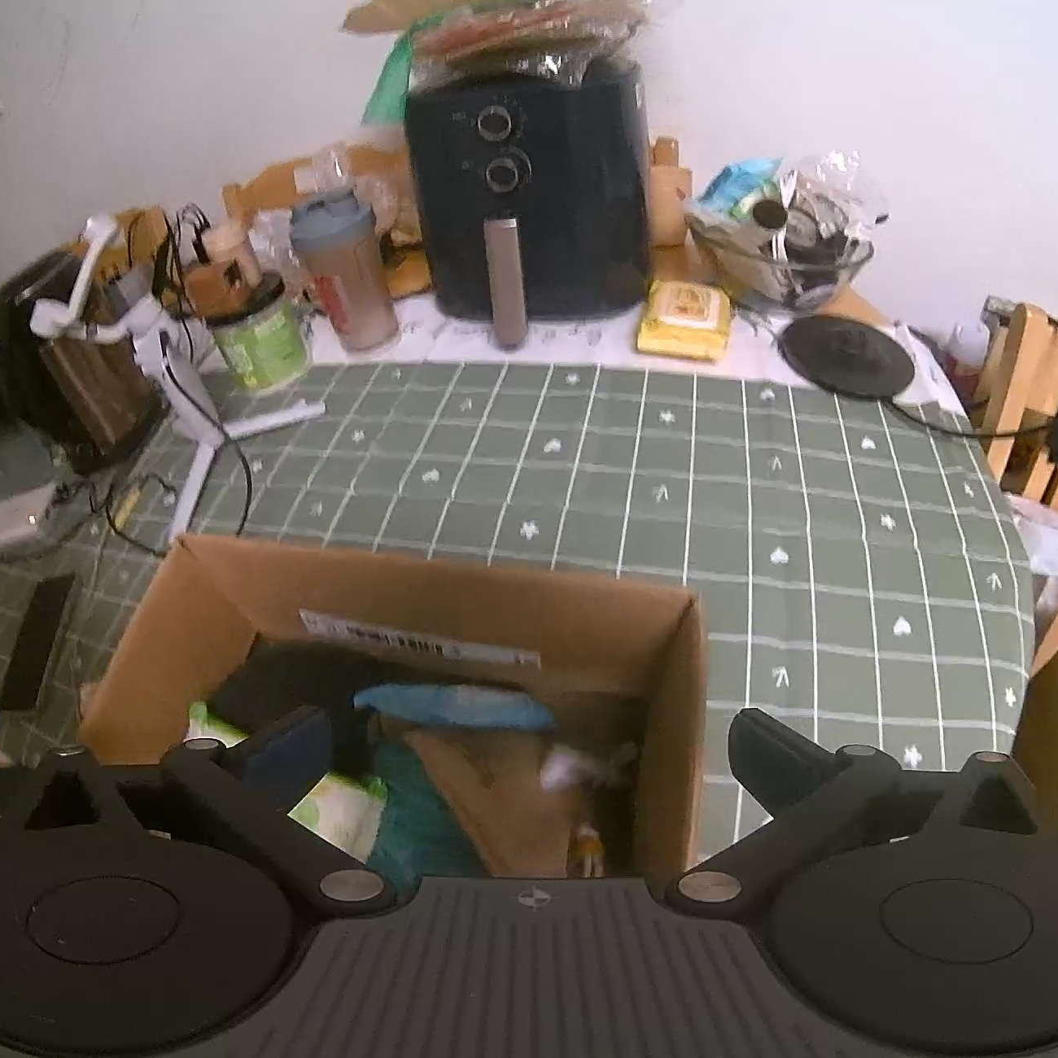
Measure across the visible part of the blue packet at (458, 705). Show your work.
Physical size: about 9.1 cm
Endpoints: (353, 701), (547, 710)
Size in the image = sqrt((547 - 353)^2 + (710 - 701)^2) = 194 px
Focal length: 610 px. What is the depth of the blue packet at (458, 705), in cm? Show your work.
Distance = focal length * physical size / size in the image = 610 * 9.1 / 194 = 28.6 cm
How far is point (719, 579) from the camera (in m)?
0.427
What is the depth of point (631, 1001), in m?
0.042
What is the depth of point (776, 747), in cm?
10.4
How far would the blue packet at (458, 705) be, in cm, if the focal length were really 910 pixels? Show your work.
Distance = focal length * physical size / size in the image = 910 * 9.1 / 194 = 42.7 cm
